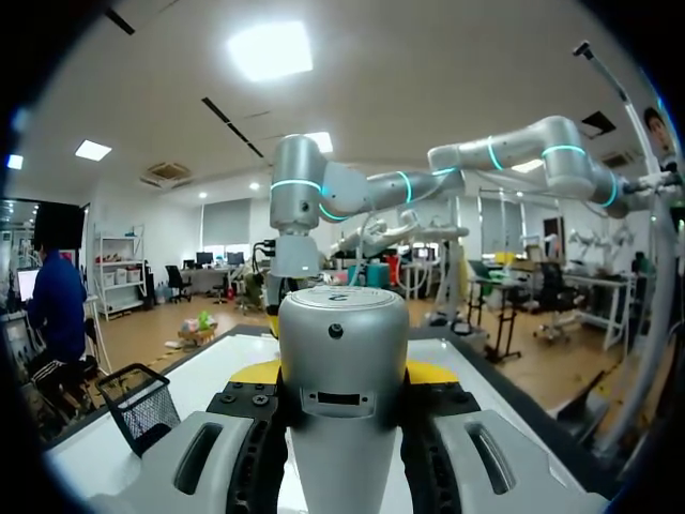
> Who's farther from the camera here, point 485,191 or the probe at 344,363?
point 485,191
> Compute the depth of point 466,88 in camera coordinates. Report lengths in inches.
~59.5 inches
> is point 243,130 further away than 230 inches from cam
no
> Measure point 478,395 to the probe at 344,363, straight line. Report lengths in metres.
~0.343 metres
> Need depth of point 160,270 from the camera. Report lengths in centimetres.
~382.2 centimetres
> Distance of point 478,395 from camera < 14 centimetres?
no
